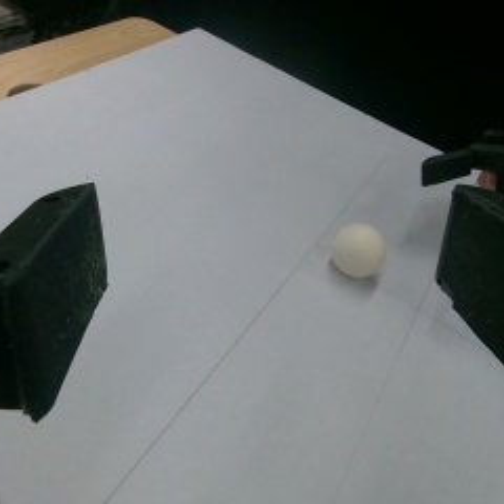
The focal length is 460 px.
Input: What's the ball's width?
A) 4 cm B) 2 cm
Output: A)
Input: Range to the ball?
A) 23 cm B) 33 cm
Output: B)
